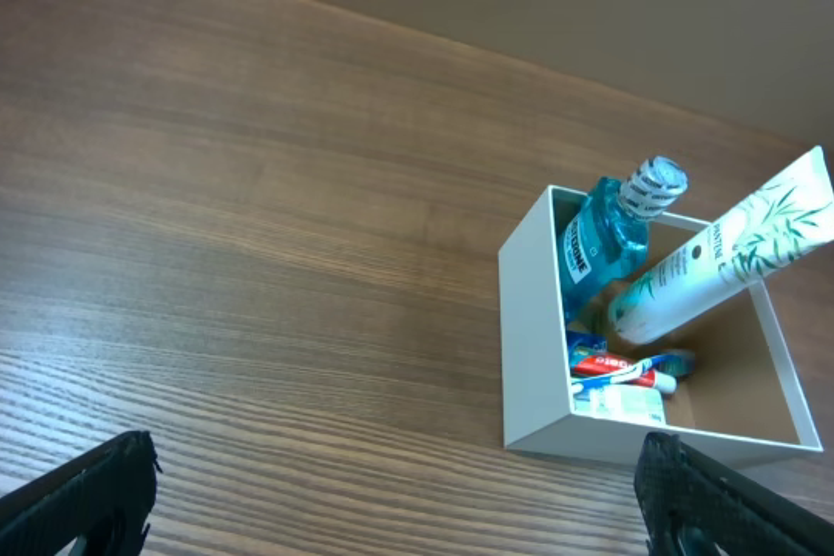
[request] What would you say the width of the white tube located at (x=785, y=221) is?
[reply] About 4.7 cm.
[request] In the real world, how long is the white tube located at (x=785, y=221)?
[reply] About 17.9 cm.
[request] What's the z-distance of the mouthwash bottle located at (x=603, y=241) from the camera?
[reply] About 35.5 cm.
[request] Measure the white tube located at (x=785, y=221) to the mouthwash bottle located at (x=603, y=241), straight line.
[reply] About 10.4 cm.
